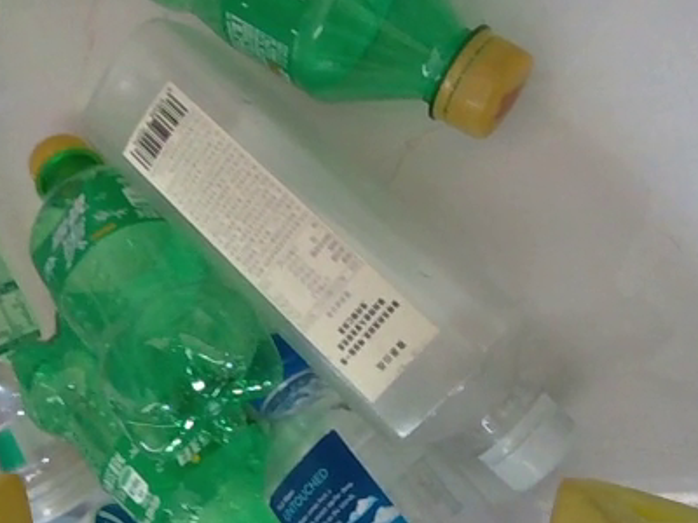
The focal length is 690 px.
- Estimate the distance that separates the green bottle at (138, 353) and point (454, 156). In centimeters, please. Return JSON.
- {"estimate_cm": 13.2}
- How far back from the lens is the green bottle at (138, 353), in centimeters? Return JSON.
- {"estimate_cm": 21.7}
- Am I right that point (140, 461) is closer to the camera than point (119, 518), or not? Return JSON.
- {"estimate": true}
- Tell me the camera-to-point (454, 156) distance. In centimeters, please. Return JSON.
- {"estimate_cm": 25.6}
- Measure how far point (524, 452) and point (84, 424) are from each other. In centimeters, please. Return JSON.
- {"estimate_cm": 16.7}
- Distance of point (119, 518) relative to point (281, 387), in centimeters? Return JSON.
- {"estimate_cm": 11.8}
